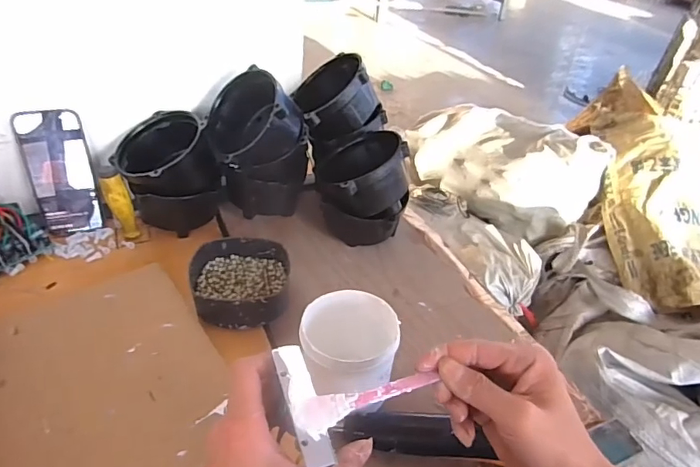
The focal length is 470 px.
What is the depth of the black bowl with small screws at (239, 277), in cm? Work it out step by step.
Opposite edges: (188, 278), (289, 278)
Physical size ≈ 12.6 cm
Size in pixels = 289 − 188 = 101 px
Depth = focal length × physical size ÷ size in pixels = 470 × 12.6 ÷ 101 = 58.6 cm
